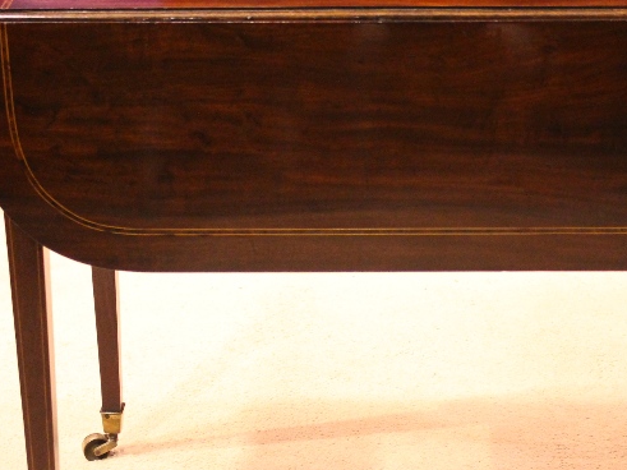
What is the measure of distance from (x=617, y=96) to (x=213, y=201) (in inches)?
17.0

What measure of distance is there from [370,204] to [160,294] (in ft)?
4.22

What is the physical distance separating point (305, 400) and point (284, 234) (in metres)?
0.86

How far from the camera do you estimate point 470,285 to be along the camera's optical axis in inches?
109

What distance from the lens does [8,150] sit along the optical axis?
1.54m

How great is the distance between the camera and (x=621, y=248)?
1.55m

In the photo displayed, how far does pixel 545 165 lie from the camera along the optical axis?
1.51m

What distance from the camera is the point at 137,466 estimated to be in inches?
87.6

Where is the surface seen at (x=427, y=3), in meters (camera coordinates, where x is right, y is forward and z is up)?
(0.11, 1.47, 0.23)

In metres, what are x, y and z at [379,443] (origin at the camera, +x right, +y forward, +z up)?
(0.10, 2.24, -0.32)

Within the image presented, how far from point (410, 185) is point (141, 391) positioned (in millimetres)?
1036

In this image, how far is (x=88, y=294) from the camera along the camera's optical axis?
277 centimetres

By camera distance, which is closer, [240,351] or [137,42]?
[137,42]

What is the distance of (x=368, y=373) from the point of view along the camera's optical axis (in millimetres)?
2461

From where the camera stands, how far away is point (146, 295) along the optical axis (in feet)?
9.10

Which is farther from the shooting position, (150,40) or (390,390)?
(390,390)

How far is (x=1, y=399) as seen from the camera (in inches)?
95.2

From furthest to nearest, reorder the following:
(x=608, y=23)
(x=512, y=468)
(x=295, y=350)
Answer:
1. (x=295, y=350)
2. (x=512, y=468)
3. (x=608, y=23)

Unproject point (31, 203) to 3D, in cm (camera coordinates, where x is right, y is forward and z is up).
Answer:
(-29, 157, 3)

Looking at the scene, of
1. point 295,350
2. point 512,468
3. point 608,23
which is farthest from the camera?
point 295,350

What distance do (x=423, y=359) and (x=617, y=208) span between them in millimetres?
1012

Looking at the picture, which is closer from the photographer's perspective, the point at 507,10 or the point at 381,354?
the point at 507,10

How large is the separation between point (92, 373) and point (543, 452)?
0.78 m
